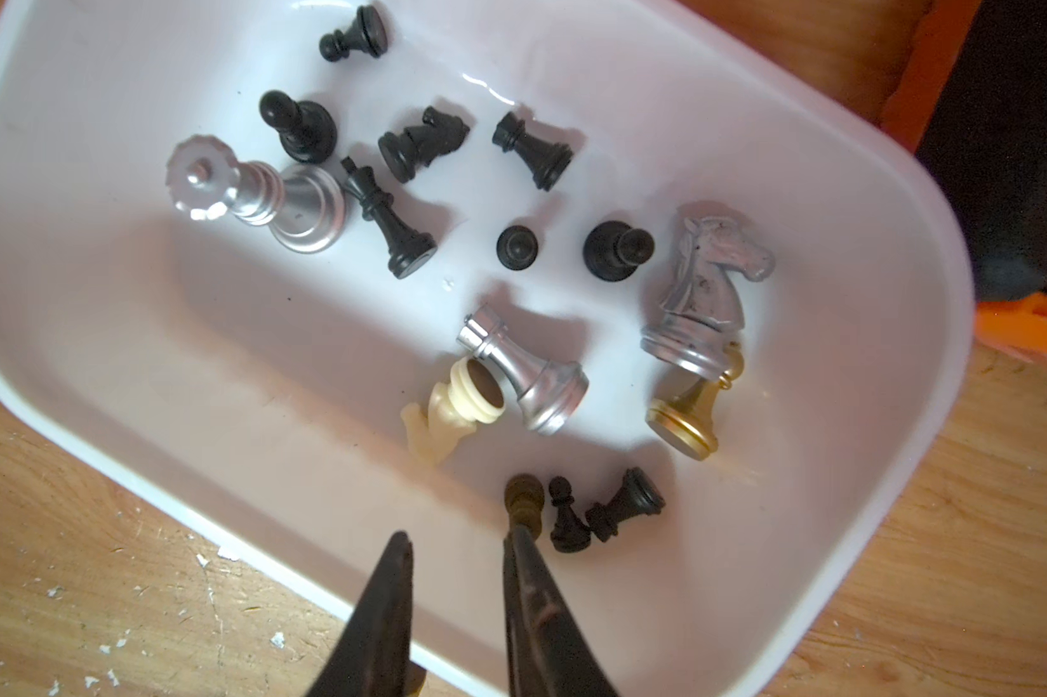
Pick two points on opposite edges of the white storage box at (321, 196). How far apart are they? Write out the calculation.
Actual size ≈ 24.7 cm
Edge pixels: (7, 4), (874, 533)
Apparent size = sqrt((874 - 7)^2 + (533 - 4)^2) = 1016 px
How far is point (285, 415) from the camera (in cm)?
17.0
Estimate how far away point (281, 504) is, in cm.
13.0
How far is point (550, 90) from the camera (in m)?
0.155
